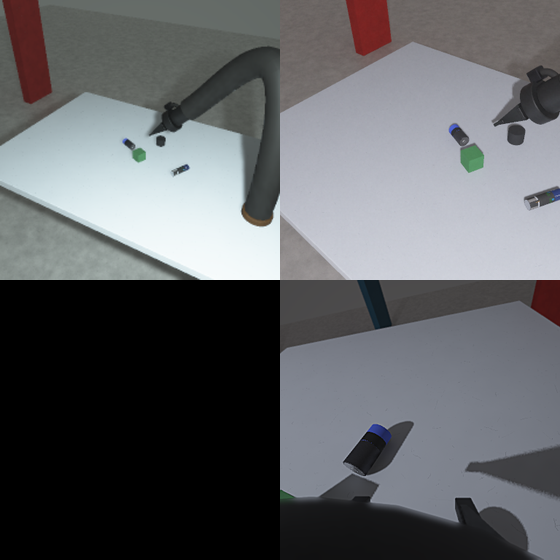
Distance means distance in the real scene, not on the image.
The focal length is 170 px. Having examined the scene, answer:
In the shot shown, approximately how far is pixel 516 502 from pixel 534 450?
5.4 cm

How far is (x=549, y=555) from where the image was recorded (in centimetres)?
11.1

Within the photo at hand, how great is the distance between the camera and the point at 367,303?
189.8 cm

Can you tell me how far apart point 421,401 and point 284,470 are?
18.5 centimetres

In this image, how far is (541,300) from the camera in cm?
136.3

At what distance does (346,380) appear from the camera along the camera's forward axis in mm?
334

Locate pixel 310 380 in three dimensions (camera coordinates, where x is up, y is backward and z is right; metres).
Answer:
(0.081, -0.364, -0.221)

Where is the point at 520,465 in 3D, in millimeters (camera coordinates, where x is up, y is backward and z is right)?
(-41, -155, 91)

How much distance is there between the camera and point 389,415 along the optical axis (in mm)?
239

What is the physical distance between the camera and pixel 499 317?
1.298 ft

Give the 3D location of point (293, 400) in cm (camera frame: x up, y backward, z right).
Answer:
(3.5, -32.1, -22.5)

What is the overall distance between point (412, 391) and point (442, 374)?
0.059 metres

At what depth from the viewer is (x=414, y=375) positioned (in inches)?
11.73

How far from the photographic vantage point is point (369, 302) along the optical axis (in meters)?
1.893

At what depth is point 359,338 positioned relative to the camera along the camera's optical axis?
485mm
